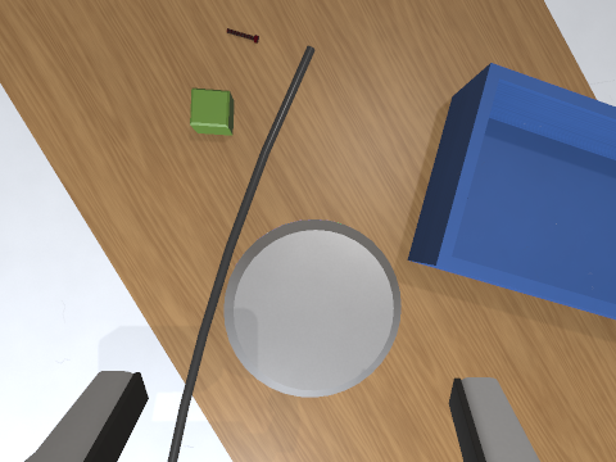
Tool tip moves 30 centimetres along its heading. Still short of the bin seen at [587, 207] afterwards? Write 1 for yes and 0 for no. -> 0
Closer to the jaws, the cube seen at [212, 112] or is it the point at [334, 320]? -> point at [334, 320]
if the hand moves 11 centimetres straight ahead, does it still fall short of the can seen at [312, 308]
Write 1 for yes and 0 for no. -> 0
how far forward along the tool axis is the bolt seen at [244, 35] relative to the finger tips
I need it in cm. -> 22.2
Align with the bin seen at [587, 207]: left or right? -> right
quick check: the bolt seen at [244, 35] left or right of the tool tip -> left
